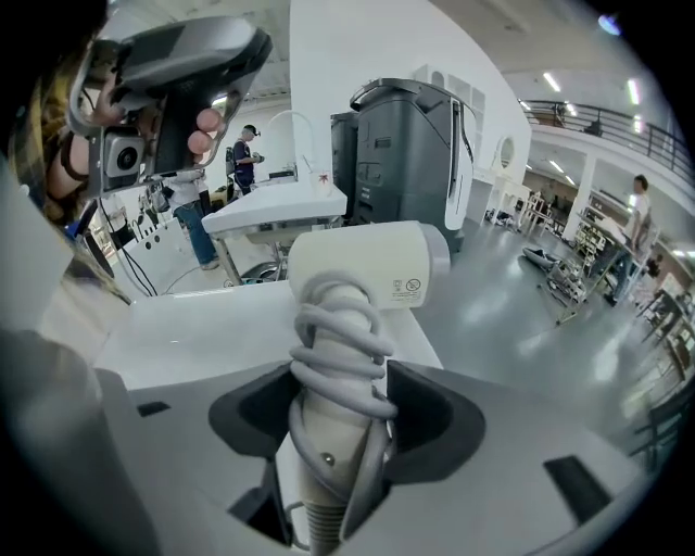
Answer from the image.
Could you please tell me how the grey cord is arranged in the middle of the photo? Coiled around the handle
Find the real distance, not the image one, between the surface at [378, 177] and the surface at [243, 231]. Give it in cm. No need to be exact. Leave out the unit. 72
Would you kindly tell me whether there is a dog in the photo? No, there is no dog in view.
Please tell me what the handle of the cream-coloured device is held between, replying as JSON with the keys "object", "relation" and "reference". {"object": "handle of the cream-coloured device", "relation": "between", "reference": "the two dark gripper pads"}
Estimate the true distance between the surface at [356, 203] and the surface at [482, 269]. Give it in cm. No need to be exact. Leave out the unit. 105
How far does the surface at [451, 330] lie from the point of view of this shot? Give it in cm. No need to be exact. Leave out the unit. 66
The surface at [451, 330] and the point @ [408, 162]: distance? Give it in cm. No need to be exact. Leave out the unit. 80
